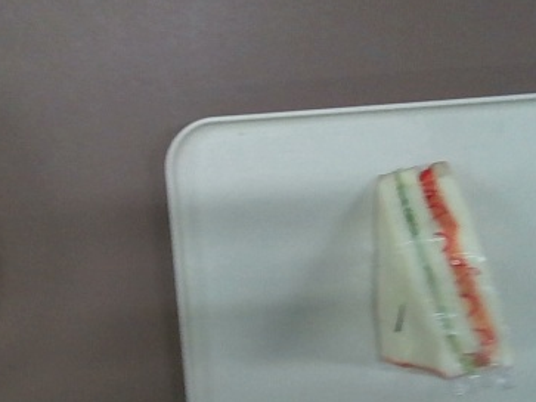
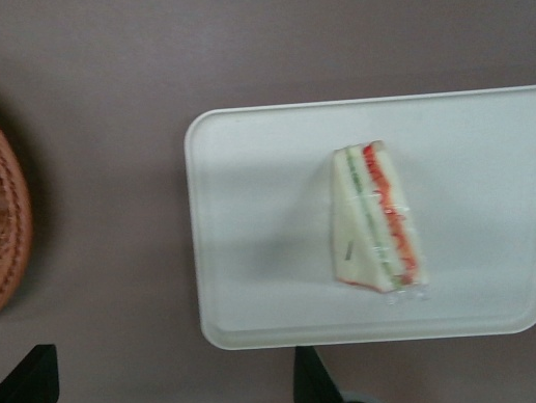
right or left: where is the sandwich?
right
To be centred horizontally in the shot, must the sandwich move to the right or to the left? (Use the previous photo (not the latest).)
left
